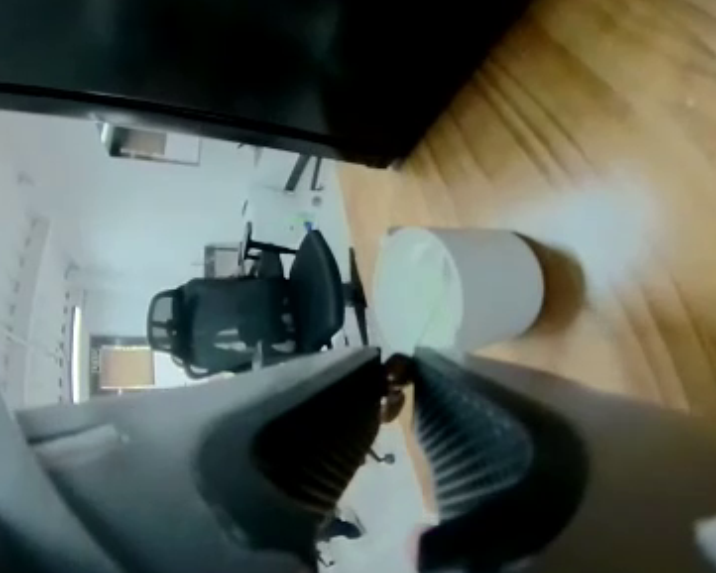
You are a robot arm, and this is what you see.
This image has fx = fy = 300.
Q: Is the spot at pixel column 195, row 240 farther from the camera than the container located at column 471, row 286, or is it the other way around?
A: The spot at pixel column 195, row 240, I'd say.
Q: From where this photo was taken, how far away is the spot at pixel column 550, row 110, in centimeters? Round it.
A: About 16 centimeters from the camera.
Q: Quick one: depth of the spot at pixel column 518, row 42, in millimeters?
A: Somewhere near 169 millimeters.
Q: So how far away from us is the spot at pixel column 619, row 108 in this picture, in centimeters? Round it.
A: Approximately 12 centimeters.
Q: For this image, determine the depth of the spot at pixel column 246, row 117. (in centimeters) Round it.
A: Close to 22 centimeters.
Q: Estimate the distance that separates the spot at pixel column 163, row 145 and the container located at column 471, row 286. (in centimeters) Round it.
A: Around 252 centimeters, point to point.
